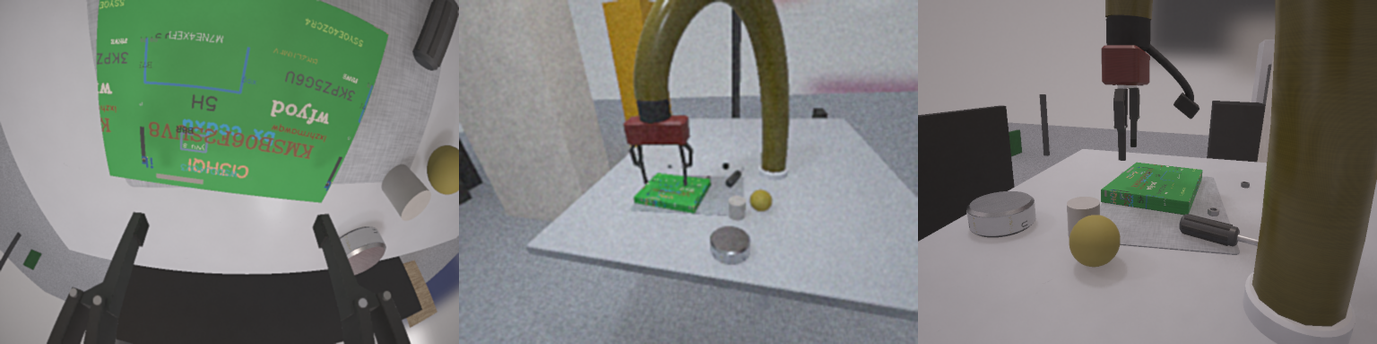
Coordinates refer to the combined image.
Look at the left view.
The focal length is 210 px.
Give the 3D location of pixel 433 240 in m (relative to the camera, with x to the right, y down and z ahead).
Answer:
(0.456, 0.153, 0.290)

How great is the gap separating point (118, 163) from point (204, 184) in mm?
72

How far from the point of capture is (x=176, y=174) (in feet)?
0.509

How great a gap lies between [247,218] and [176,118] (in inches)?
5.32

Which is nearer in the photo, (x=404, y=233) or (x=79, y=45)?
(x=79, y=45)

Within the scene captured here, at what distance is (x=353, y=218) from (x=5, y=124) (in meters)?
0.455

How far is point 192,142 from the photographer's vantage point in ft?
0.458

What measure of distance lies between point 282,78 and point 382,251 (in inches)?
10.30

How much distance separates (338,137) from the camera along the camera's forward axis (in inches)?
5.32

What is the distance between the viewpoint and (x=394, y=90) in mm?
131

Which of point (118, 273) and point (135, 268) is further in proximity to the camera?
point (135, 268)

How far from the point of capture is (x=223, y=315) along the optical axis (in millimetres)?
438

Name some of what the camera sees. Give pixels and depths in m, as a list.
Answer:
- box [233, 92]: 0.119 m
- cylinder [405, 192]: 0.153 m
- ball [444, 169]: 0.135 m
- can [363, 247]: 0.211 m

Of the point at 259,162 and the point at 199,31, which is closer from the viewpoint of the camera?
the point at 199,31

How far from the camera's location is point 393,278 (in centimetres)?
48.4

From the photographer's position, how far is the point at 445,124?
143 millimetres

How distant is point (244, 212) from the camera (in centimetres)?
21.5

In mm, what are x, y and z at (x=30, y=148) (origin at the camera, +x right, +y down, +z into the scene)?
(-237, -28, 167)
